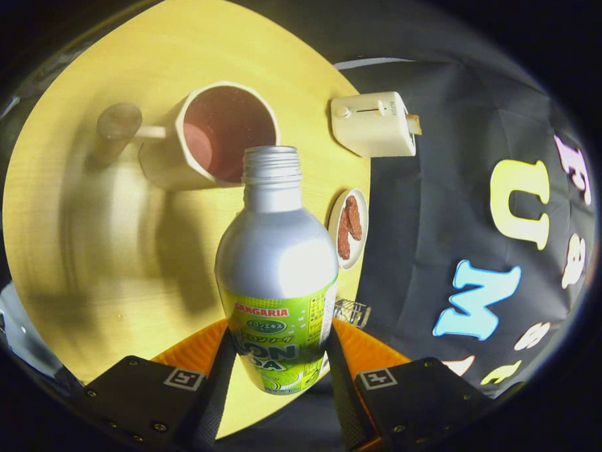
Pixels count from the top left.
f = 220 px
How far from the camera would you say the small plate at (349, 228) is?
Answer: roughly 19.8 inches
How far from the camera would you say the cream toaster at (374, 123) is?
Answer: roughly 14.9 inches
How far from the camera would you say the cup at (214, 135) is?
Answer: roughly 8.5 inches
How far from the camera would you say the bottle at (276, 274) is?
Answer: roughly 3.3 inches
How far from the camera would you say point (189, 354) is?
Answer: roughly 3.2 inches
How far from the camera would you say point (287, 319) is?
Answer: roughly 3.5 inches
